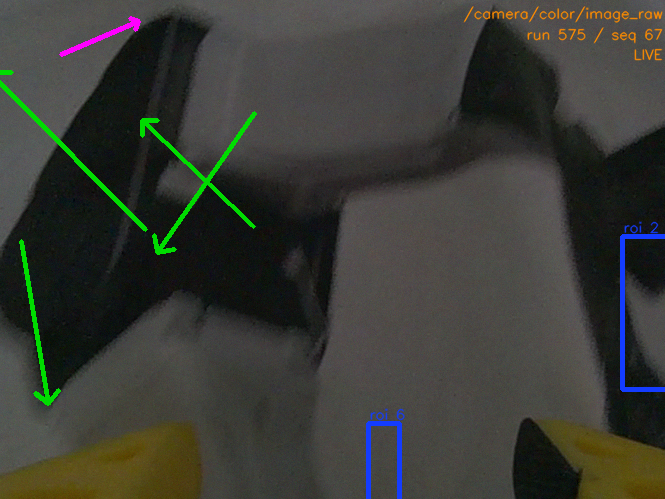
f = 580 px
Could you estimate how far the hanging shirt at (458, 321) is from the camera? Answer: approx. 0.125 m
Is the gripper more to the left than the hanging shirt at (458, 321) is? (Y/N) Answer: Y
